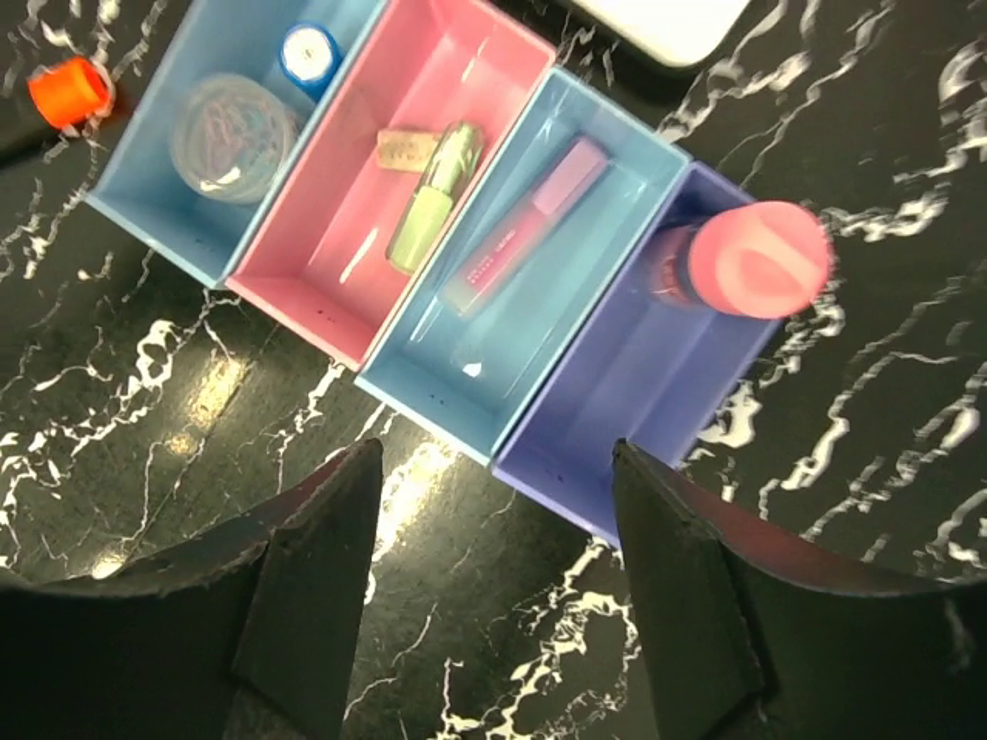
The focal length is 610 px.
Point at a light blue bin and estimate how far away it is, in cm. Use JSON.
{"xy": [464, 376], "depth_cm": 35.1}
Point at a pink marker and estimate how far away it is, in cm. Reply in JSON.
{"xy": [535, 215], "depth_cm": 32.4}
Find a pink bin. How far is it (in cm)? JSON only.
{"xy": [440, 62], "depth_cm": 32.7}
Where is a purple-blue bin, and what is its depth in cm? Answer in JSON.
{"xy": [650, 369], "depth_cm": 34.7}
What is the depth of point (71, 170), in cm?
34.9
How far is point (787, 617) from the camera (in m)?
0.059
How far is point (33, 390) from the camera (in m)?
0.370
